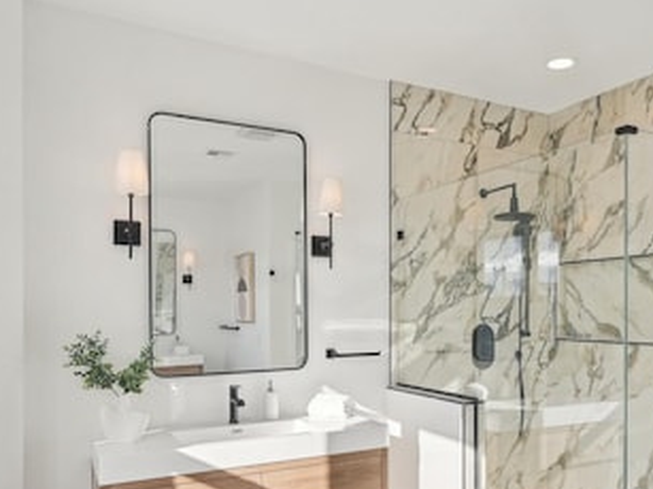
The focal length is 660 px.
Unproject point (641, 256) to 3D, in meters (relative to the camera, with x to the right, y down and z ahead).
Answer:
(1.27, 0.05, 2.55)

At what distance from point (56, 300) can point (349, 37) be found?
1.79 m

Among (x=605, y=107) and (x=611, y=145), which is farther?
(x=605, y=107)

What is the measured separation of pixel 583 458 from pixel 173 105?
8.21 ft

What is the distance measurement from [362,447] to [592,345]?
1158 mm

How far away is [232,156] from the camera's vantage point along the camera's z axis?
3.41 metres

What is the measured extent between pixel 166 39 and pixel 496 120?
198 centimetres

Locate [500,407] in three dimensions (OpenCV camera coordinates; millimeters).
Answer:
(825, 768, 2984)

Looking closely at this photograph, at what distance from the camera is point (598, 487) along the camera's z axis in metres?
2.67

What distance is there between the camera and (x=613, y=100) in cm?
385

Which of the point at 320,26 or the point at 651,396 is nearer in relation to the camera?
the point at 651,396

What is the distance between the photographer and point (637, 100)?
3682mm

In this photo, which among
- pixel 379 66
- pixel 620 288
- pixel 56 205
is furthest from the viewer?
pixel 379 66

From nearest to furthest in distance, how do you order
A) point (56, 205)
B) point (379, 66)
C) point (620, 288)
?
point (620, 288)
point (56, 205)
point (379, 66)

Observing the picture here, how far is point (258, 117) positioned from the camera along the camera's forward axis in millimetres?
3504

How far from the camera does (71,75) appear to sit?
10.3ft

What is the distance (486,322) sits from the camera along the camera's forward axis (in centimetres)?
318

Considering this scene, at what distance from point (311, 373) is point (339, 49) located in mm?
1636

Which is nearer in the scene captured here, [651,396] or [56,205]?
[651,396]

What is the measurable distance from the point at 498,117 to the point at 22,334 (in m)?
2.92

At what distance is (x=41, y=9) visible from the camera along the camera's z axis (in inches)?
123

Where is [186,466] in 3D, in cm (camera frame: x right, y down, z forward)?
(-56, 91, 270)

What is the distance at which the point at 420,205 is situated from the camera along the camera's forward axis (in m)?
3.70
